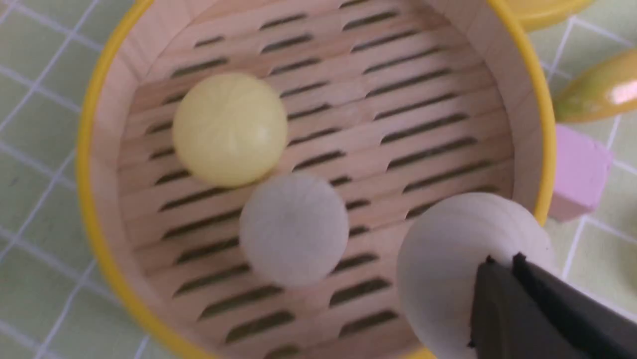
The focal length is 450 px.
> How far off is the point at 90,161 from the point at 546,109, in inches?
About 8.2in.
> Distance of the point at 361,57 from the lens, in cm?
About 25.7cm.
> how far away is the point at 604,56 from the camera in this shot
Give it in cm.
About 28.5cm.
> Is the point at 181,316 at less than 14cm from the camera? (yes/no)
No.
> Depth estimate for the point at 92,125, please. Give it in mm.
About 212mm.
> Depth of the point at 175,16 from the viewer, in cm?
About 24.6cm.
